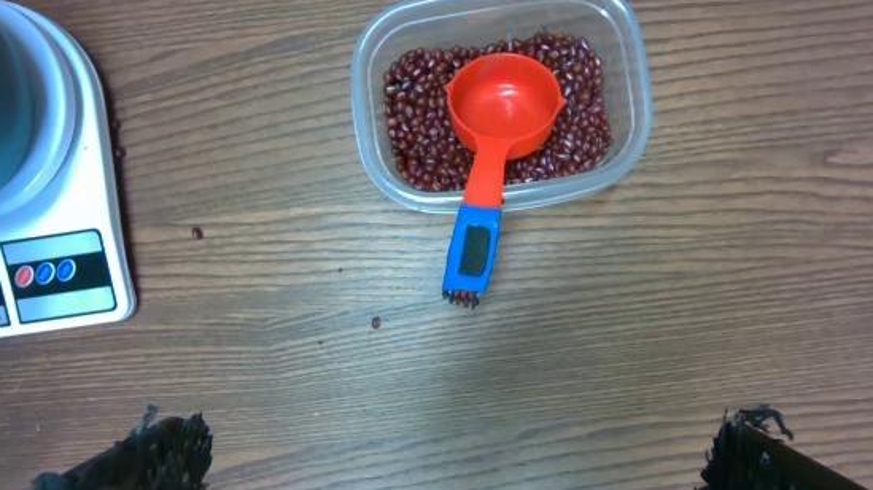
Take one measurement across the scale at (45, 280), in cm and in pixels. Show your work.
Physical span ~ 20.4 cm
Edges: (46, 19), (46, 330)
Apparent span = 330 - 19 = 311 px
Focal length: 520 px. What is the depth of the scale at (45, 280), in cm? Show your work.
Depth = focal length * physical span / apparent span = 520 * 20.4 / 311 = 34.1 cm
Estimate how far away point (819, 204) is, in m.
0.345
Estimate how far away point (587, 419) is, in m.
0.348
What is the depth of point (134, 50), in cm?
35.8
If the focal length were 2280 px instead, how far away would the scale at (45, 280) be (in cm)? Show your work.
Depth = focal length * physical span / apparent span = 2280 * 20.4 / 311 = 149.6 cm
